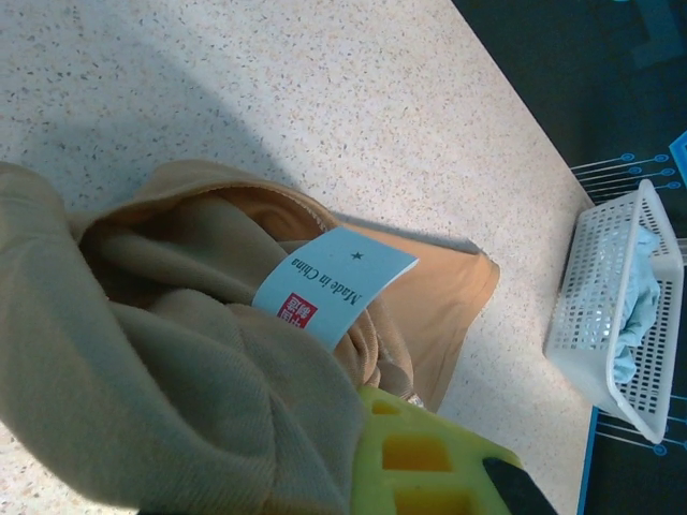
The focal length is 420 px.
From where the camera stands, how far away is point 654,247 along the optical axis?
71.5 cm

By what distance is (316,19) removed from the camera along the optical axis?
1.231ft

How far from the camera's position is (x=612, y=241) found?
62.5 centimetres

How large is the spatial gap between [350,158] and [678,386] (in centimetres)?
71.7

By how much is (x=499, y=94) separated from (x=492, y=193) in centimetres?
14.1

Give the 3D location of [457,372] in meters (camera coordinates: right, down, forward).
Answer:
(0.135, 0.136, 0.491)

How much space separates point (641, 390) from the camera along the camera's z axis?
0.682 m

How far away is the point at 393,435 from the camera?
0.070 meters

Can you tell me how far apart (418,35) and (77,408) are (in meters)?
0.501

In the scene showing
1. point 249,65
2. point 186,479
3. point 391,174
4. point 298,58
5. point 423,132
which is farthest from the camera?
point 423,132

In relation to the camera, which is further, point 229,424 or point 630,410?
point 630,410

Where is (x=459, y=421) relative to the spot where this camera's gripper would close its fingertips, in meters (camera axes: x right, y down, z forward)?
(0.136, 0.160, 0.397)

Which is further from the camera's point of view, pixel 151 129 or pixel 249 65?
pixel 249 65

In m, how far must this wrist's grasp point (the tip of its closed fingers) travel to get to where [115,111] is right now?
0.265

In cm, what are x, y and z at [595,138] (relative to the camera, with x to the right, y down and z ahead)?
(38.4, -18.0, 63.1)

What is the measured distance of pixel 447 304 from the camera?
473 millimetres

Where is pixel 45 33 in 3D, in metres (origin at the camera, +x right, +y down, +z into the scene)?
(-0.178, -0.133, 0.247)

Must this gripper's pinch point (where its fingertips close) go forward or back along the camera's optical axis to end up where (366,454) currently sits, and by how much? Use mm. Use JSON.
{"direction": "back", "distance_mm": 30}

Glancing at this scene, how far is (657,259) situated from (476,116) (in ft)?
1.643

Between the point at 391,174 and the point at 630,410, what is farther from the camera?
the point at 630,410

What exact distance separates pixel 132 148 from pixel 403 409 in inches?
10.56

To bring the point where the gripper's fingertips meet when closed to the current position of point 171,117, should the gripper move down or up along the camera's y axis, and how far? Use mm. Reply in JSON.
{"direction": "up", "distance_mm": 132}

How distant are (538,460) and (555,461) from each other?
0.057 m

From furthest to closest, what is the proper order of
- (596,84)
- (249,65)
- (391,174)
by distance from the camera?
(596,84) > (391,174) > (249,65)

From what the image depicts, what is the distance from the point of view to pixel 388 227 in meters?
0.422

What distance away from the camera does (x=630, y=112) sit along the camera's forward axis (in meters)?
0.568

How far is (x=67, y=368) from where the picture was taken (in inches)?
2.54
